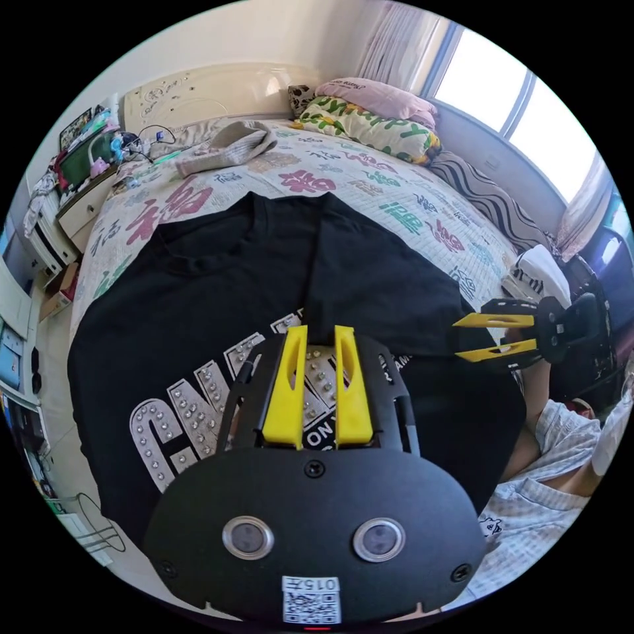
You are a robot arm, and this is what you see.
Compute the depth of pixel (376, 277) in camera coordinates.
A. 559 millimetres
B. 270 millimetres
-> B. 270 millimetres
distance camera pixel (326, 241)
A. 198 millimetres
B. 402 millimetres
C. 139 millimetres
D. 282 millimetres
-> D. 282 millimetres
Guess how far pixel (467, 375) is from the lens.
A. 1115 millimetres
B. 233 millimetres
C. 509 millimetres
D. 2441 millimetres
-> B. 233 millimetres
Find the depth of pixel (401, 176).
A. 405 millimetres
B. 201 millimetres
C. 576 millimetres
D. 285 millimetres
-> C. 576 millimetres
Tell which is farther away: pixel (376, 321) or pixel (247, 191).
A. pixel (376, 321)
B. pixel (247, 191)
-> B. pixel (247, 191)
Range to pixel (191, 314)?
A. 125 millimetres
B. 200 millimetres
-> B. 200 millimetres
